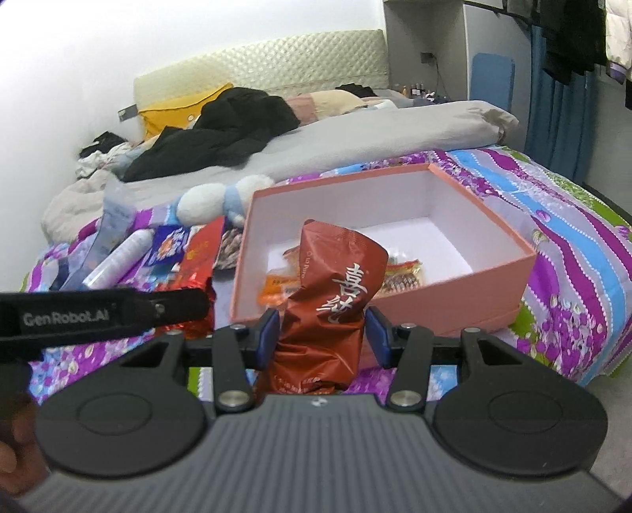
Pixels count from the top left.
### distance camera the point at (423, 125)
85.4 cm

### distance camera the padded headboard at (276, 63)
166.5 cm

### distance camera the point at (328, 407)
5.4 cm

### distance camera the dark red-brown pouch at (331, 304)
13.5 cm

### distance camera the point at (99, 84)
144.8 cm

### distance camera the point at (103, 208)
49.6 cm

